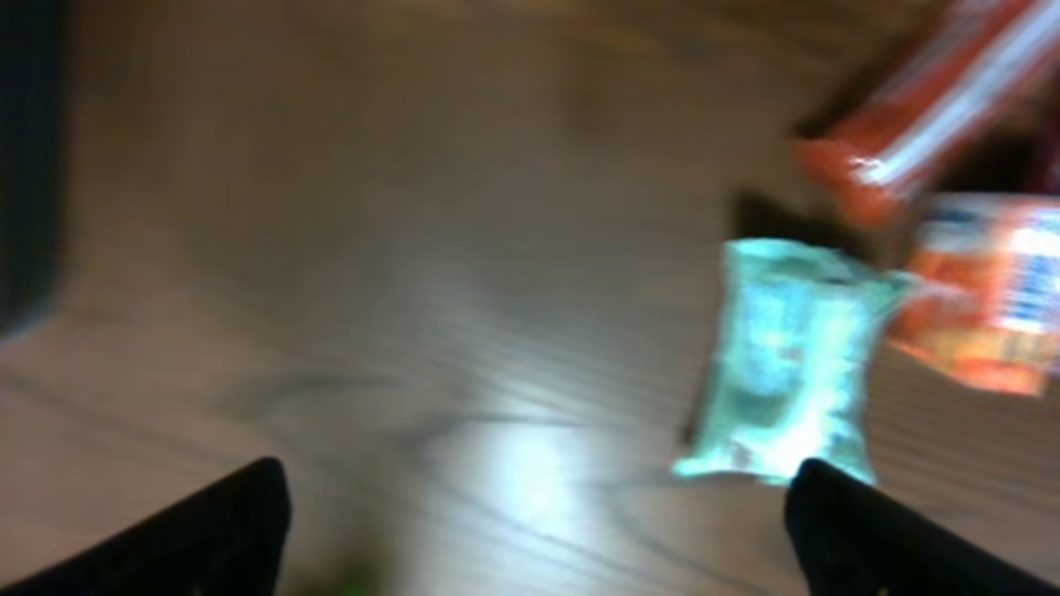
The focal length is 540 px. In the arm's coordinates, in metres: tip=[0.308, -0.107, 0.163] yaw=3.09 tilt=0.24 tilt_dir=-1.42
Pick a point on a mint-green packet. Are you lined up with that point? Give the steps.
Mint-green packet: pixel (812, 303)
Where the gripper would land: (550, 291)
Error right in the picture ≈ 0.106 m
Error up in the picture ≈ 0.007 m, after correcting for the viewing angle (in raw pixels, the point is below the landing spot)
Picture right, in the arm's axes = (cos(yaw), sin(yaw)) = (cos(3.09), sin(3.09)) = (-0.999, 0.052)
Picture up, in the arm's axes = (-sin(yaw), cos(yaw)) = (-0.052, -0.999)
Move = error right * picture right + error up * picture up = 0.106 * (-0.999, 0.052) + 0.007 * (-0.052, -0.999) = (-0.106, -0.001) m
Target = tip + move = (0.308, -0.107) + (-0.106, -0.001) = (0.202, -0.108) m
Length of the move = sqrt((-0.106)^2 + (-0.001)^2) = 0.106 m
Lined up (within 0.02 m)? 0.106 >= 0.02, so no
